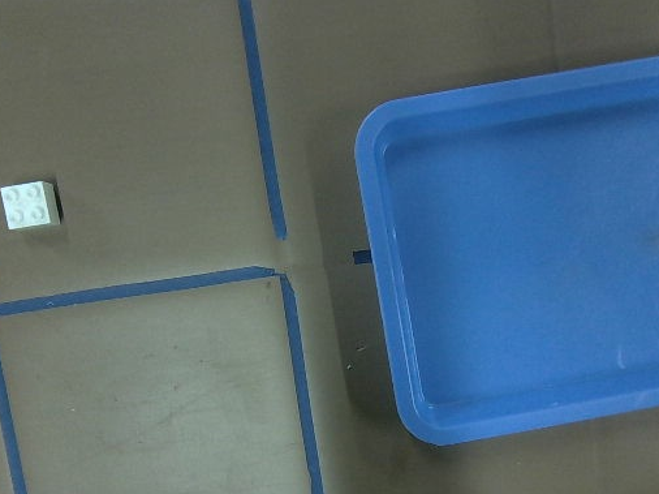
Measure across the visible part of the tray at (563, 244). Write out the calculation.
Physical size ≈ 26.7 cm
Edge pixels: (548, 76), (605, 416)
Apparent size = √((605 − 548)² + (416 − 76)²) = 345 px
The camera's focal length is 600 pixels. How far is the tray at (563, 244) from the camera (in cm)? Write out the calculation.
Distance = focal length × physical size / apparent size = 600 × 26.7 / 345 = 46.4 cm
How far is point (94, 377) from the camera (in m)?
0.489
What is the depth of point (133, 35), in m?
0.466
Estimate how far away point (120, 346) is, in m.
0.488
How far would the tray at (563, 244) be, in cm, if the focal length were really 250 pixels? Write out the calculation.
Distance = focal length × physical size / apparent size = 250 × 26.7 / 345 = 19.3 cm
